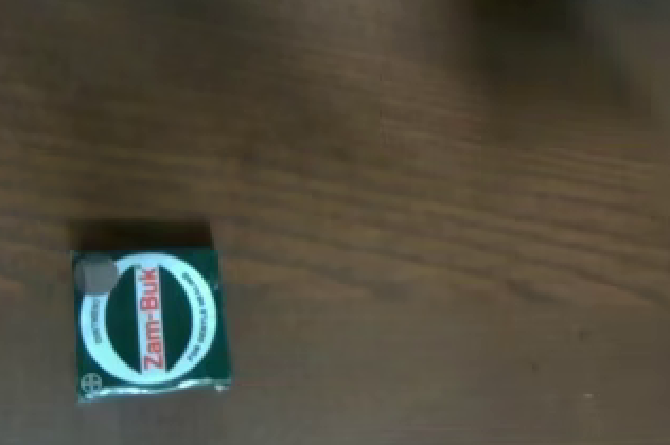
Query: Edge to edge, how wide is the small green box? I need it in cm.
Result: 6.0 cm
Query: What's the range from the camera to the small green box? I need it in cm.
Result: 29.5 cm
